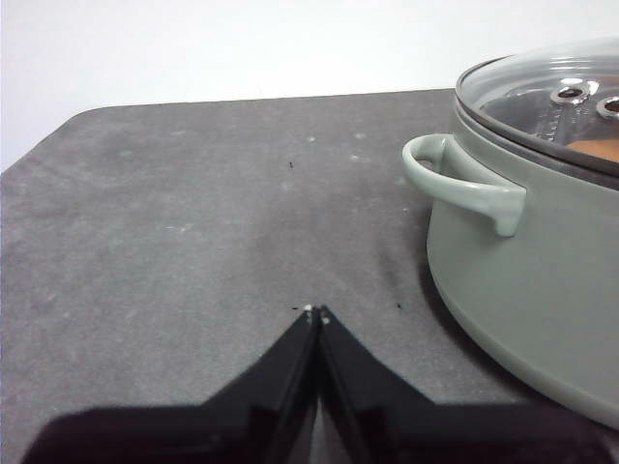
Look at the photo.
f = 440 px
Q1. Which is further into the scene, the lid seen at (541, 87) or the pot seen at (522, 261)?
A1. Probably the lid.

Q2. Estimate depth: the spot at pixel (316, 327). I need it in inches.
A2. It's about 4.5 in away.

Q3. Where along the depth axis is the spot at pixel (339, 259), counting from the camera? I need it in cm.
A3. Depth: 35.7 cm.

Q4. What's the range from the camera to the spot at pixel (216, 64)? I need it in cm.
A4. It's 71.0 cm away.

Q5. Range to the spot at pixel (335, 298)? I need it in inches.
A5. Maybe 12.5 in.

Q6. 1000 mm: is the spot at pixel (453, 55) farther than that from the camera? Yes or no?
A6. No

